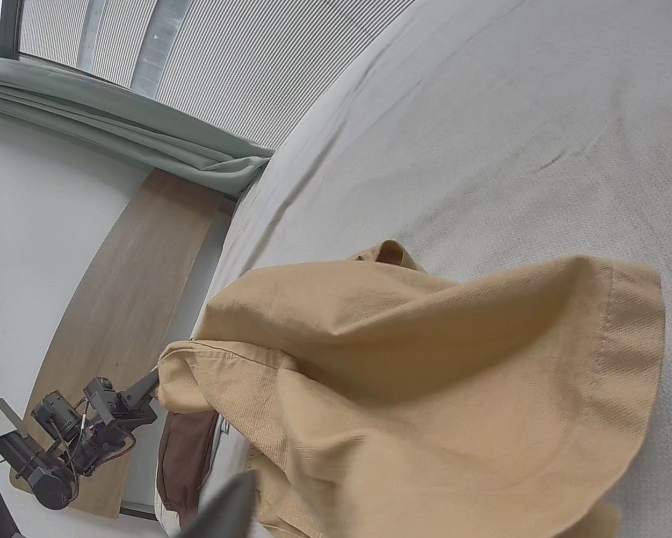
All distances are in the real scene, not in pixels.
distance between point (105, 400) and point (108, 192)	123.8 cm
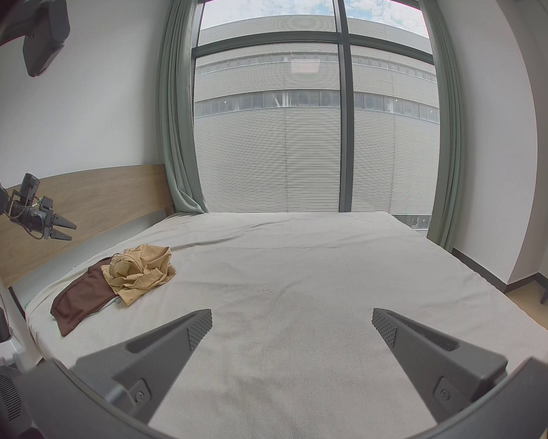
distance between point (419, 131) and point (142, 241)	227.6 cm
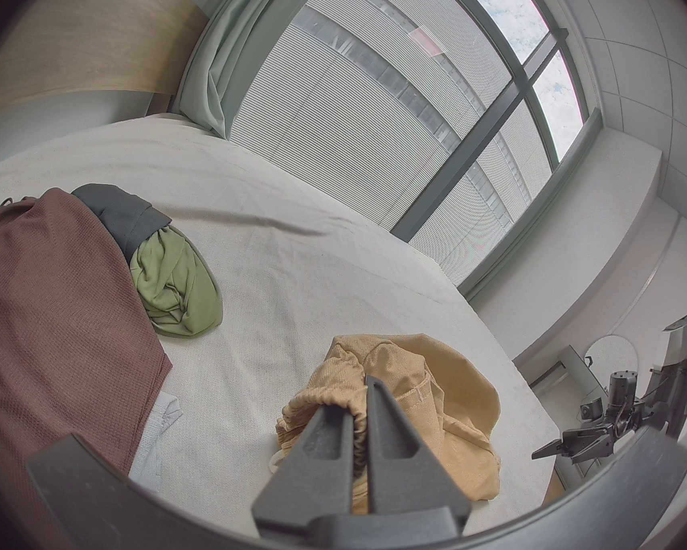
distance between point (434, 104) and point (200, 228)	141.9 cm
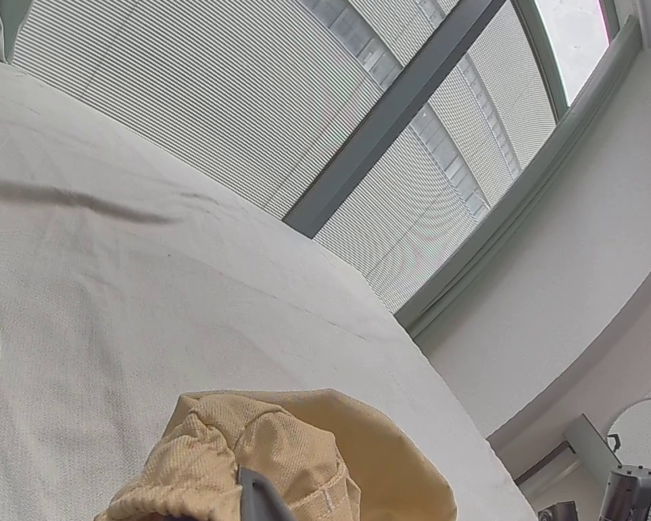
distance between point (376, 247) and point (352, 303)	76.3 cm
